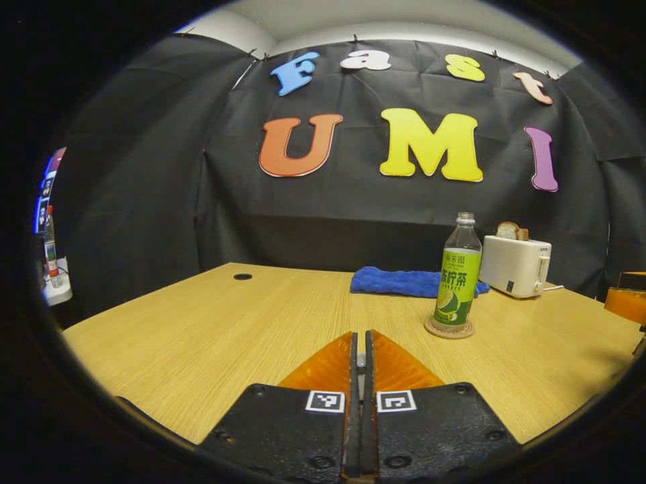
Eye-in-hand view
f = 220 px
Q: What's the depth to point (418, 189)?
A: Approx. 61.1 cm
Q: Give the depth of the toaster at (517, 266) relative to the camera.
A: Approx. 35.4 cm
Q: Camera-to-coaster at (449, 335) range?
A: Approx. 26.2 cm
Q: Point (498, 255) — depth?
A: Approx. 43.3 cm
